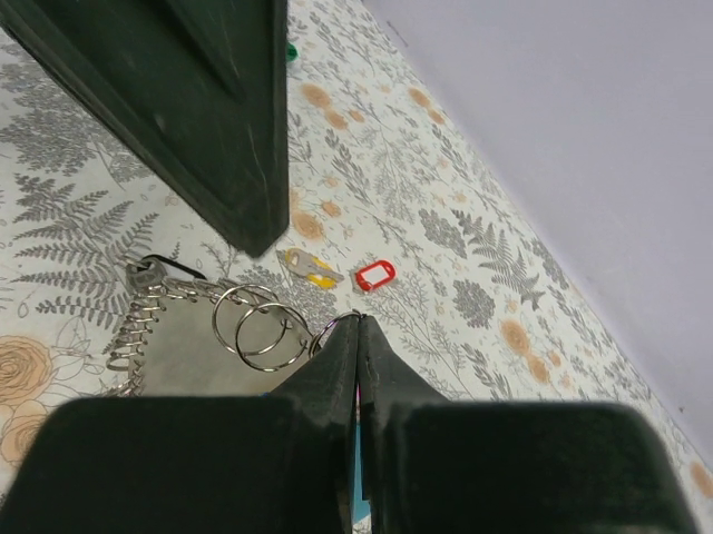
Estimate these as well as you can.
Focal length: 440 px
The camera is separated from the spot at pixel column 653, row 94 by 0.501 meters.
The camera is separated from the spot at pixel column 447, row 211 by 0.527 meters.
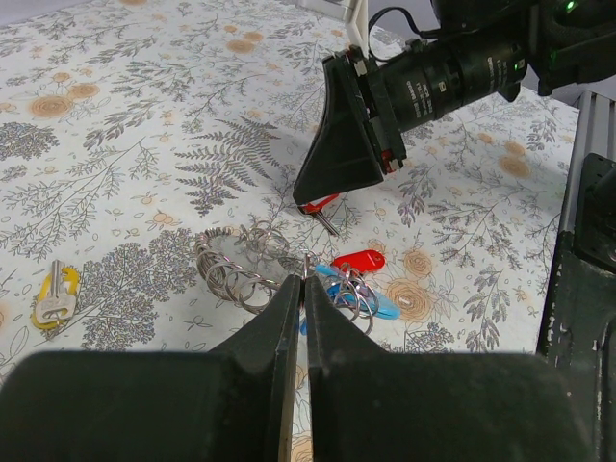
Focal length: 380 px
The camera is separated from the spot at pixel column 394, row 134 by 0.278 meters.
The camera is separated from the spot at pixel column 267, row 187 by 0.367 meters.
